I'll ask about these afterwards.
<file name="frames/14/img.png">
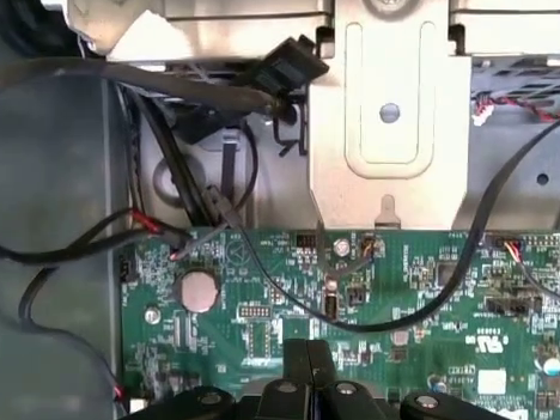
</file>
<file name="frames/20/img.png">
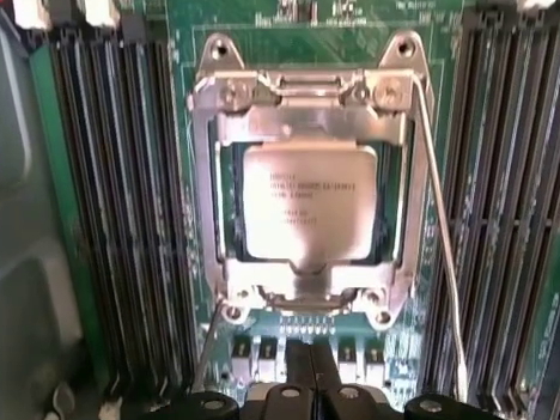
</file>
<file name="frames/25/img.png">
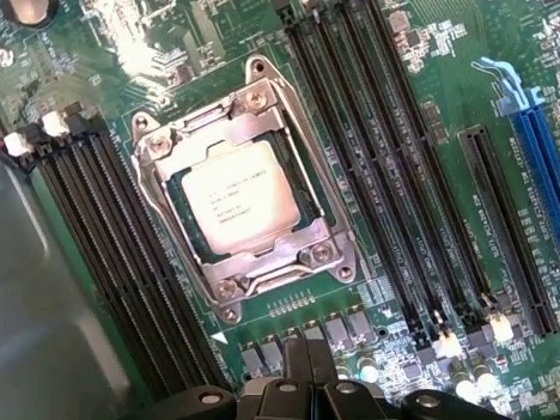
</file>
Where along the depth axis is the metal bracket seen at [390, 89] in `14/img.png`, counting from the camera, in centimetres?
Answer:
Seen from the camera, the metal bracket seen at [390, 89] in `14/img.png` lies at a depth of 14.4 centimeters.
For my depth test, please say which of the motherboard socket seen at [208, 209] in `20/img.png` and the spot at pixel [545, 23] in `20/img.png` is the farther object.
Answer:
Measured from the camera, the farther of the motherboard socket seen at [208, 209] in `20/img.png` and the spot at pixel [545, 23] in `20/img.png` is the motherboard socket seen at [208, 209] in `20/img.png`.
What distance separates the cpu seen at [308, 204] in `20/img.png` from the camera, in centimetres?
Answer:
The distance from the camera to the cpu seen at [308, 204] in `20/img.png` is 15.5 centimeters.
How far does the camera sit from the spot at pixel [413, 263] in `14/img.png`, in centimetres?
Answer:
The camera sees the spot at pixel [413, 263] in `14/img.png` at a depth of 23.1 centimeters.
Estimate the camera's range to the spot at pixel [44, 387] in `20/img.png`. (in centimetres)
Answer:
Looking through the camera, the spot at pixel [44, 387] in `20/img.png` is about 17.3 centimeters away.
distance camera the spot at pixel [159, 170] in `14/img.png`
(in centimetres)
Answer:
The spot at pixel [159, 170] in `14/img.png` sits 25.0 centimeters from the camera.
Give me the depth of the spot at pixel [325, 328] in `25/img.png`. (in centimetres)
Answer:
The spot at pixel [325, 328] in `25/img.png` lies at roughly 21.2 centimeters from the camera.
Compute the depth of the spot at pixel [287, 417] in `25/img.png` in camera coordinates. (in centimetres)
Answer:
The range from the camera to the spot at pixel [287, 417] in `25/img.png` is 9.3 centimeters.
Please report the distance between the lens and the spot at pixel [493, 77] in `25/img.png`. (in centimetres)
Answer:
The camera sees the spot at pixel [493, 77] in `25/img.png` at a depth of 18.8 centimeters.
